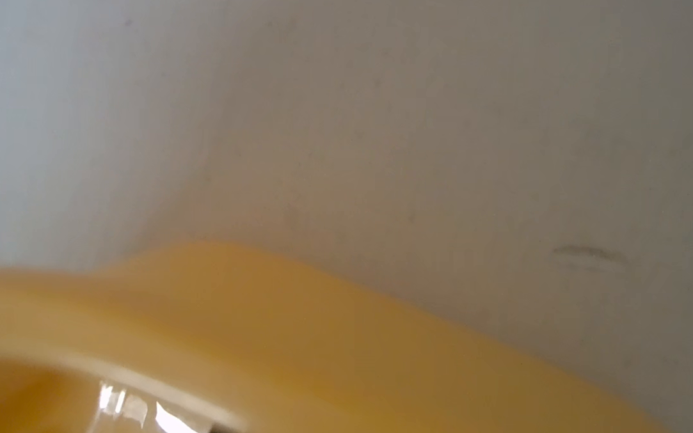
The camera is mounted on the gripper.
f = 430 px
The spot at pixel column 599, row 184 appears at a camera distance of 95 millimetres.
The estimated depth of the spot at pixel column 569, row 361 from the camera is 101 millimetres.
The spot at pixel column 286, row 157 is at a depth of 93 millimetres.
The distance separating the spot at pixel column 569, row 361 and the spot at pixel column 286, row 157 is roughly 73 millimetres.
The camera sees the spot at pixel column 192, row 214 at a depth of 95 millimetres.
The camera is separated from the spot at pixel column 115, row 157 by 92 millimetres.
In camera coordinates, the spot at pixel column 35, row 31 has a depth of 86 millimetres.
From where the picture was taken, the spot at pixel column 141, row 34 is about 87 millimetres away.
